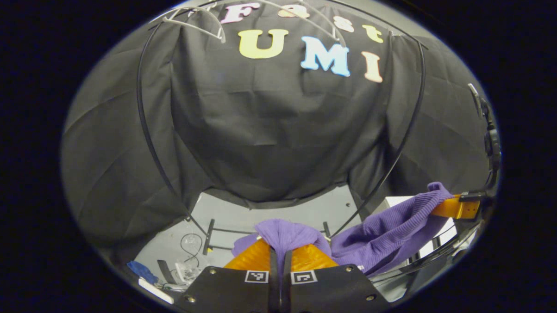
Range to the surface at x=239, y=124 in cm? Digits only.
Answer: 83.0
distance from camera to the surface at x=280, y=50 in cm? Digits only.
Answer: 67.3
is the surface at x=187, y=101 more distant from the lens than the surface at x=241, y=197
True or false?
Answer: False.
